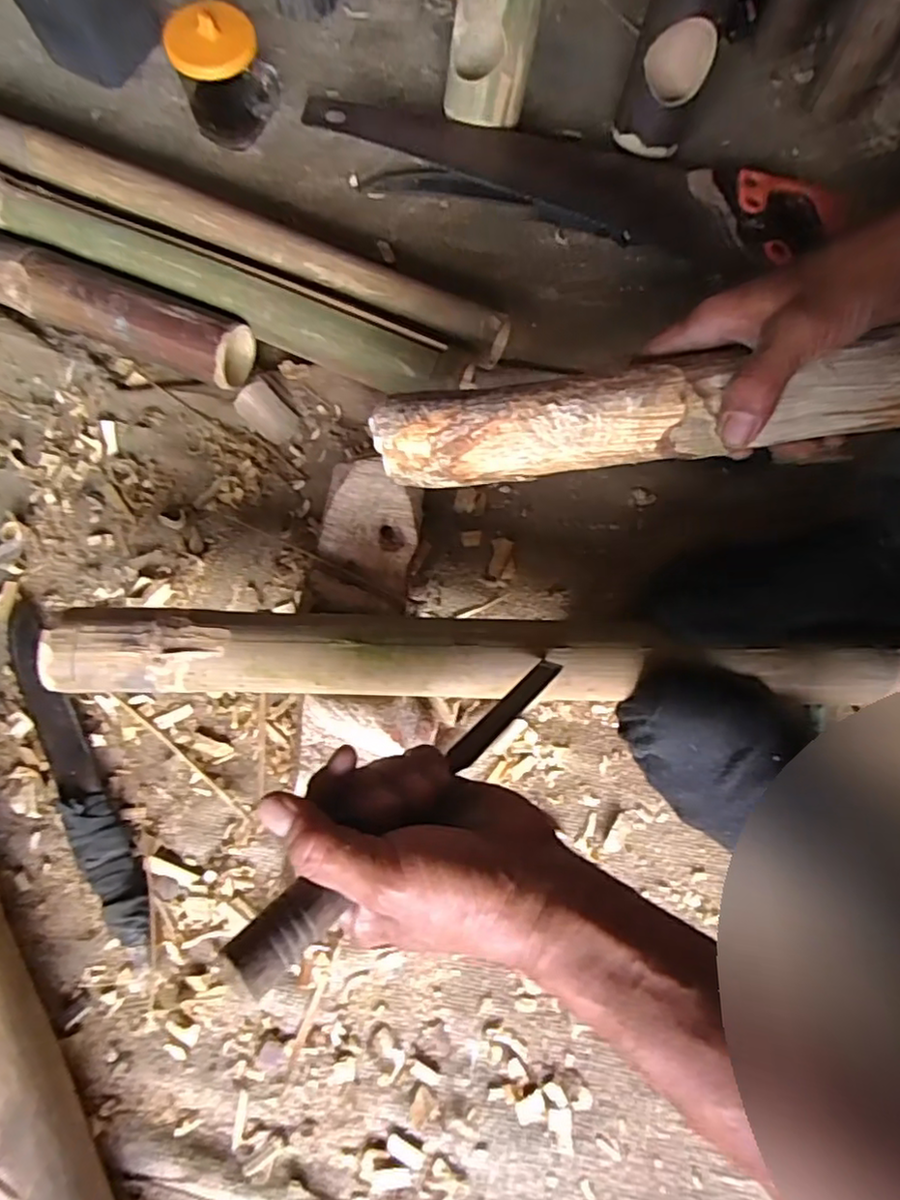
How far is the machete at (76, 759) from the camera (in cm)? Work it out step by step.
Endpoints: (8, 610), (147, 957)
Actual size ≈ 27.0 cm
Apparent size = √((147 - 8)² + (957 - 610)²) = 374 px
Focal length ≈ 650 px
Depth = focal length · actual size / apparent size = 650 · 27.0 / 374 = 46.9 cm
